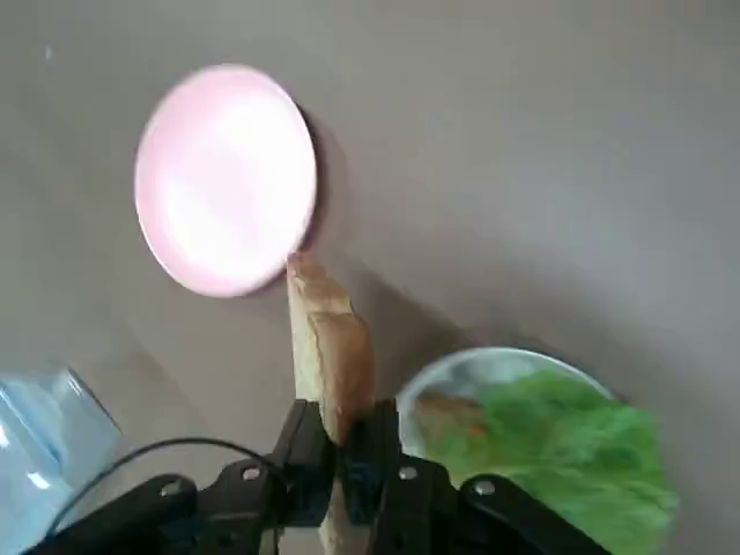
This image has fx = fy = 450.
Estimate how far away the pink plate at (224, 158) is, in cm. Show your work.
Real size ≈ 20.3 cm
Edges: (225, 65), (225, 296)
Size in pixels = 296 − 65 = 231 px
Depth = focal length × real size ÷ size in pixels = 450 × 20.3 ÷ 231 = 39.5 cm
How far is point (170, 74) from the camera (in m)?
0.446
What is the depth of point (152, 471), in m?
0.477
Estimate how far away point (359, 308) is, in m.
0.376
